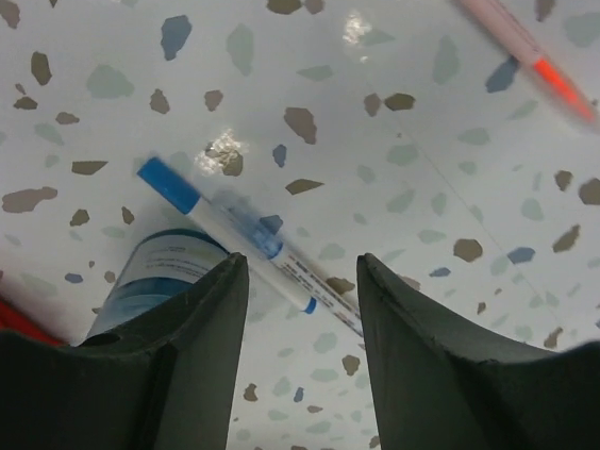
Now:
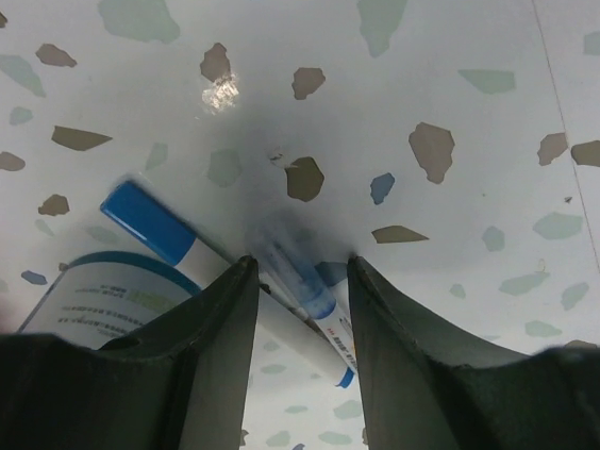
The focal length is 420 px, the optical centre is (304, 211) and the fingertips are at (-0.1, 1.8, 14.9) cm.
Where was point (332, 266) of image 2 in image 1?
[270, 219]
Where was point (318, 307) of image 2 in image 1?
[269, 249]
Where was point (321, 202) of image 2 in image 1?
[246, 174]
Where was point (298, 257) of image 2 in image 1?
[246, 217]
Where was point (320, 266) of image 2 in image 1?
[262, 220]
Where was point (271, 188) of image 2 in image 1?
[213, 172]
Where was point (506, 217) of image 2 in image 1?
[366, 156]
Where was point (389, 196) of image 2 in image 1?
[287, 159]
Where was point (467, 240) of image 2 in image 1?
[349, 179]
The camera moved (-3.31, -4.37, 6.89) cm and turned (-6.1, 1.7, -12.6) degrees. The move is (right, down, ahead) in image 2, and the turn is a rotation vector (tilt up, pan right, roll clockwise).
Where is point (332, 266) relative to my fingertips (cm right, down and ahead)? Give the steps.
Match in image 1: (270, 219)
Lens distortion: small
Corrected for the turn = (270, 219) rotated by (6.1, -1.7, 12.6) degrees = (261, 165)
Disparity in y = 165 - 266 = -101 px
Pixels from centre = 165 - 211 = -46 px
Depth = (focal length * move down - pixels from centre * move ahead) / disparity = (420 * (-4.37) - (-46) * 6.89) / (-101) = (-1835.4 - (-316.94)) / (-101) = -1518.46 / (-101) = 15.0 cm
Right of the camera = (x - centre x) * depth / focal length = (332 - 304) * 15.0 / 420 = 1.0 cm
Down from the camera = (y - centre y) * depth / focal length = (266 - 211) * 15.0 / 420 = 2.0 cm
Offset = (right, down, depth) - fingertips = (1.0, 2.0, 15.0) - (-0.1, 1.8, 14.9) = (1.1, 0.2, 0.1) cm
Is that point where the fingertips would close? yes
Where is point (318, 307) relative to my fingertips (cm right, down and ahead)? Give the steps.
Match in image 1: (269, 249)
Lens distortion: small
Corrected for the turn = (269, 249) rotated by (6.1, -1.7, 12.6) degrees = (254, 195)
Disparity in y = 195 - 307 = -112 px
Pixels from centre = 195 - 211 = -16 px
Depth = (focal length * move down - pixels from centre * move ahead) / disparity = (420 * (-4.37) - (-16) * 6.89) / (-112) = (-1835.4 - (-110.24)) / (-112) = -1725.16 / (-112) = 15.4 cm
Right of the camera = (x - centre x) * depth / focal length = (318 - 304) * 15.4 / 420 = 0.5 cm
Down from the camera = (y - centre y) * depth / focal length = (307 - 211) * 15.4 / 420 = 3.5 cm
Offset = (right, down, depth) - fingertips = (0.5, 3.5, 15.4) - (-0.1, 1.8, 14.9) = (0.6, 1.7, 0.5) cm
Is that point where the fingertips would close? maybe
